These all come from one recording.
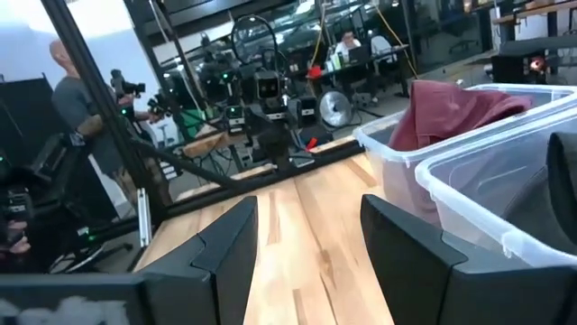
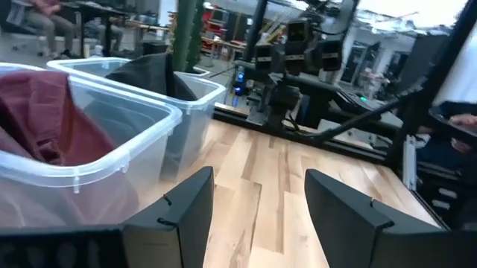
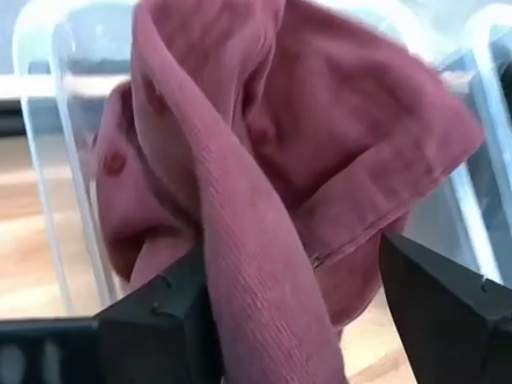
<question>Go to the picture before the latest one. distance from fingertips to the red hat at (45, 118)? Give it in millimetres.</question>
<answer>Approx. 283 millimeters</answer>
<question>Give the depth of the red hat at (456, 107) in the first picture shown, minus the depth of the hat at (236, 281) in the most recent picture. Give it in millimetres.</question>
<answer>385 millimeters</answer>
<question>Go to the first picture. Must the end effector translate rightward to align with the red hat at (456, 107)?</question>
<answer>Yes</answer>
